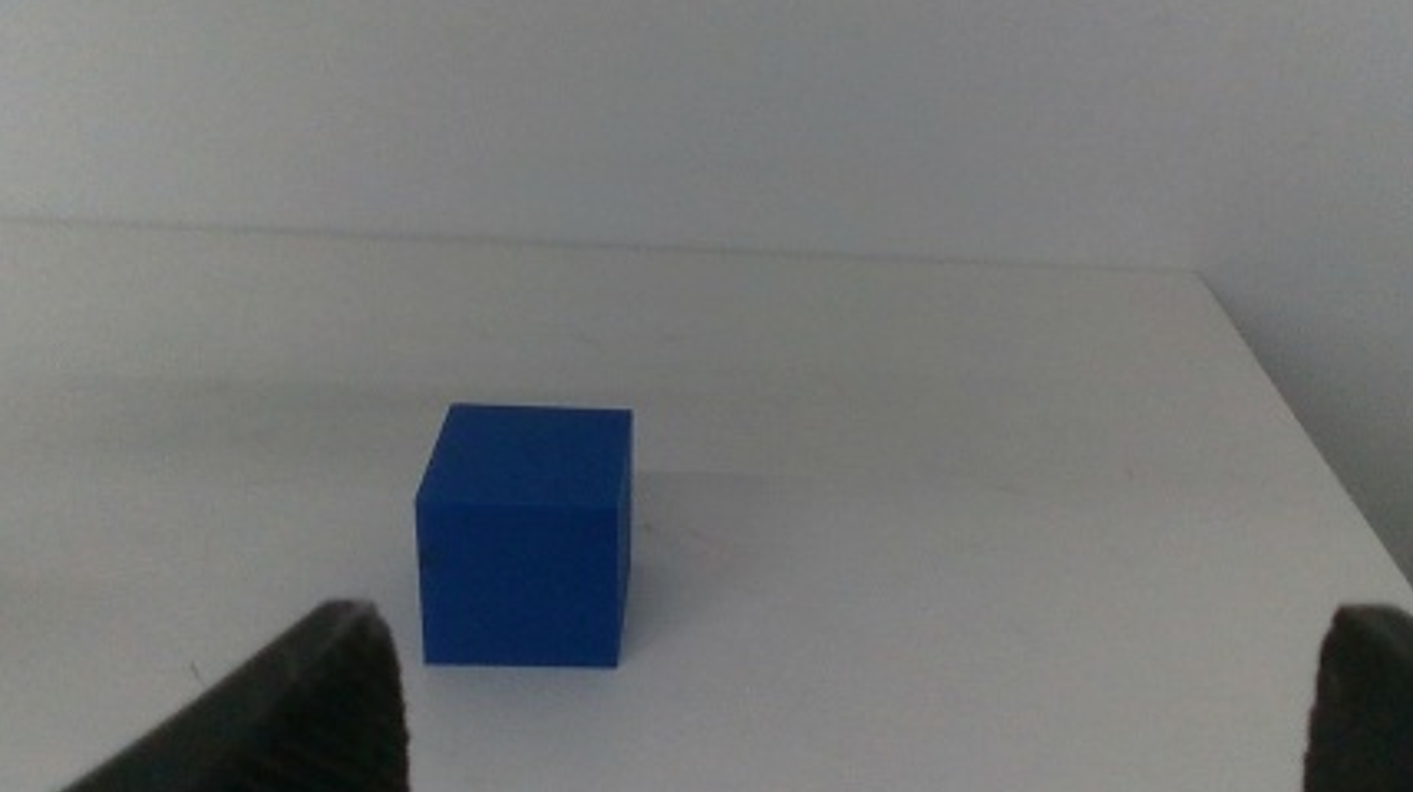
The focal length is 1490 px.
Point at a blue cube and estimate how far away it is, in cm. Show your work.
Position in the image: (526, 490)
Opposite edges: (520, 665), (526, 408)
Span in pixels = √((526 − 520)² + (665 − 408)²) = 257 px
Physical span ≈ 6.9 cm
Distance = focal length × physical span ÷ span in pixels = 1490 × 6.9 ÷ 257 = 40.0 cm
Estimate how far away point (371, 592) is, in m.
0.42
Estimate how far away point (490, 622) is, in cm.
38.6
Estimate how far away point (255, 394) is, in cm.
52.5
